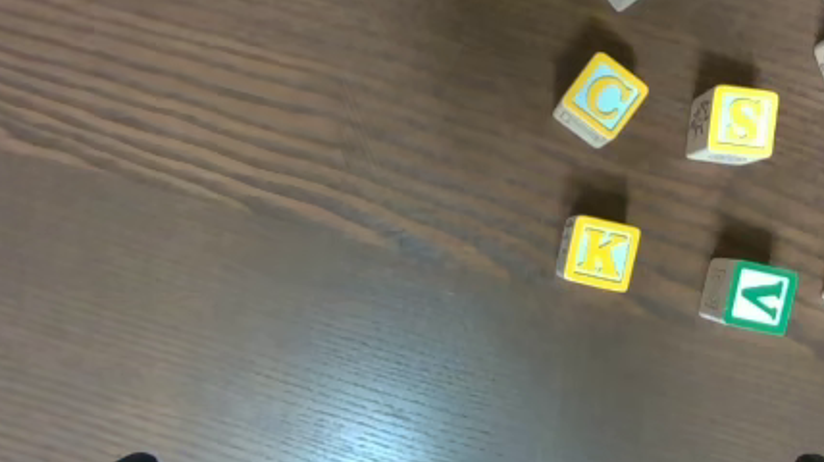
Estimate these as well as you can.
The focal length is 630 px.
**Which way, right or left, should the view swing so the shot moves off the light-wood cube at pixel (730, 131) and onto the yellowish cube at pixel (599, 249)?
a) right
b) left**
b

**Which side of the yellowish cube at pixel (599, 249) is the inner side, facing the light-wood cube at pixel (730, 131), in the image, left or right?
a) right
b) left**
a

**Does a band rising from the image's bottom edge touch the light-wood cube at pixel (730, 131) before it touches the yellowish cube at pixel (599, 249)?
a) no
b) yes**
a

